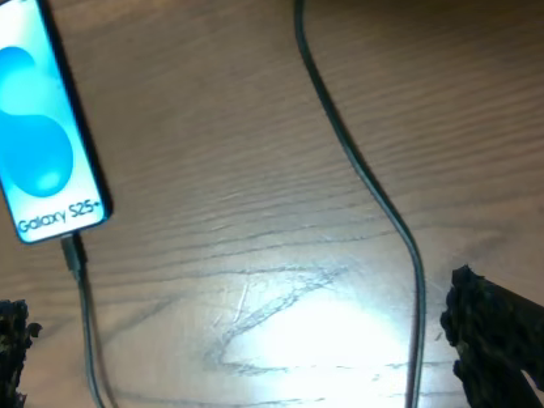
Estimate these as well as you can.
Looking down the gripper's axis, how far ahead of the tips is the phone near x=15, y=67? A rough figure will do. Answer: Approx. 21cm
From the wrist cam's point of view, where is the phone near x=15, y=67 relative to the gripper's aim, horizontally and vertically? A rough figure will do. Answer: 14cm to the left / 2cm up
